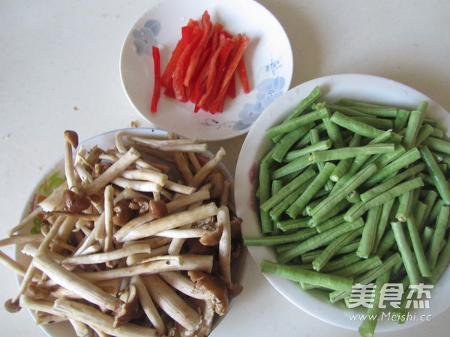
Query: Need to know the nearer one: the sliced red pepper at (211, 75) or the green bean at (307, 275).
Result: green bean
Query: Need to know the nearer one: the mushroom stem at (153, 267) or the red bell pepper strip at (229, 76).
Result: mushroom stem
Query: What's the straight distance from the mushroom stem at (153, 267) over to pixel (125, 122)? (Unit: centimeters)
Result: 12.6
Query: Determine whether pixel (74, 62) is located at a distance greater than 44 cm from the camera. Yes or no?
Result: no
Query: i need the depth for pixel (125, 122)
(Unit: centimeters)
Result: 32.8
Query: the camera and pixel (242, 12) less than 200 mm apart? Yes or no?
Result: no
